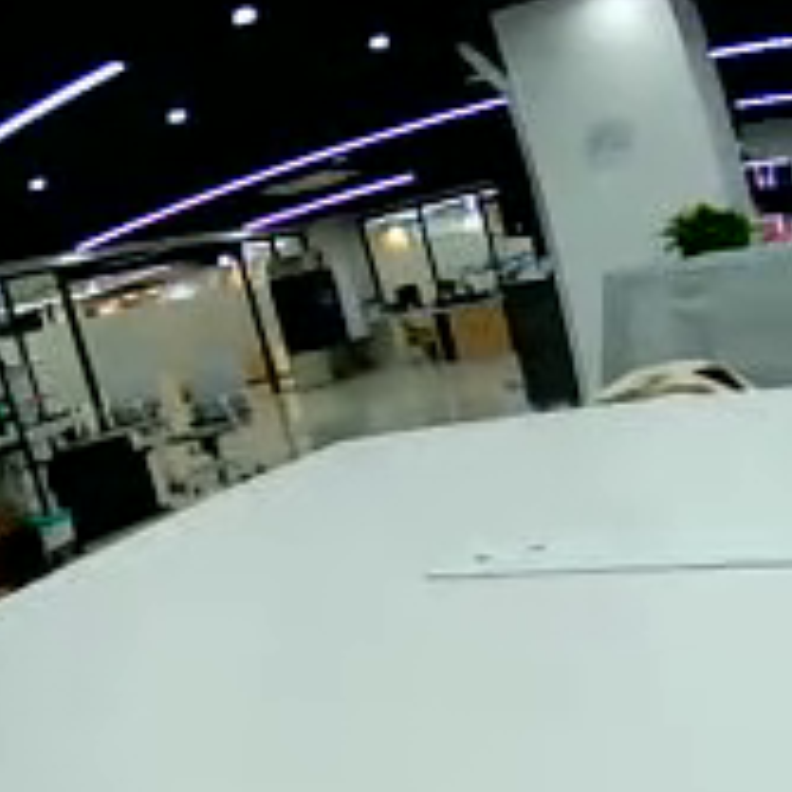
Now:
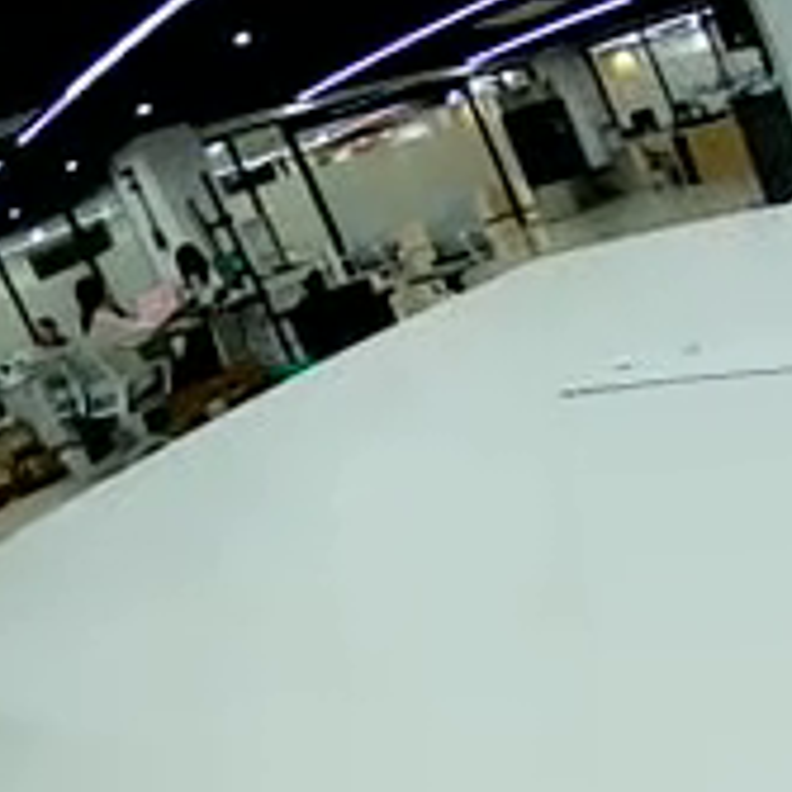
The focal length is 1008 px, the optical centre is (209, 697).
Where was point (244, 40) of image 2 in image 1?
[39, 185]
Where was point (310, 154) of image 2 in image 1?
[78, 304]
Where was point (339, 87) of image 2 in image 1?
[119, 241]
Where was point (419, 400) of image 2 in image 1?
[272, 569]
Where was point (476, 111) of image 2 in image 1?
[245, 275]
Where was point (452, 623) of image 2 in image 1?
[415, 753]
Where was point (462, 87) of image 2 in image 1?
[235, 251]
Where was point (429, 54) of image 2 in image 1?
[211, 216]
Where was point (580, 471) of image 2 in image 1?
[472, 642]
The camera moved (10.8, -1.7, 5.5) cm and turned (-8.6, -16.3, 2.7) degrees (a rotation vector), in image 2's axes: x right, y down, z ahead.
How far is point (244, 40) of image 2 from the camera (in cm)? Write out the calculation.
In image 1: (39, 185)
Lens distortion: too large to triangulate
Depth ≈ 487.8 cm
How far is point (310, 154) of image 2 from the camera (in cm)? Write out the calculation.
In image 1: (78, 304)
Lens distortion: too large to triangulate
Depth ≈ 502.6 cm
